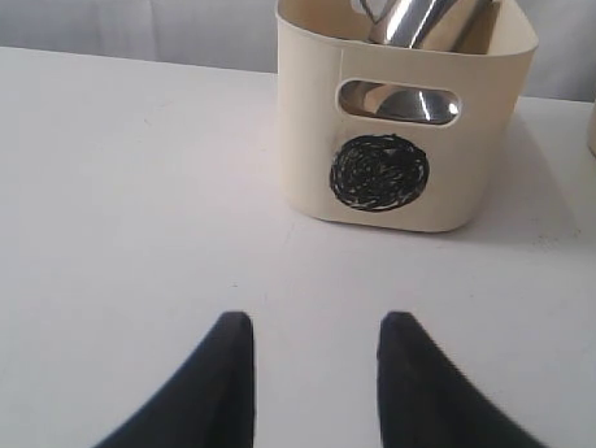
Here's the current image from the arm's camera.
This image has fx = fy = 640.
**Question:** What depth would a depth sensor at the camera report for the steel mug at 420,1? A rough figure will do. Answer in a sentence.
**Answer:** From the viewpoint of this photo, the steel mug at 420,1 is 52 cm away.

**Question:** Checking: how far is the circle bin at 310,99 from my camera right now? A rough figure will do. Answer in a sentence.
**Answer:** From the look of it, the circle bin at 310,99 is 41 cm from the camera.

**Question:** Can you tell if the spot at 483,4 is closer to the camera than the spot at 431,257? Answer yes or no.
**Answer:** no

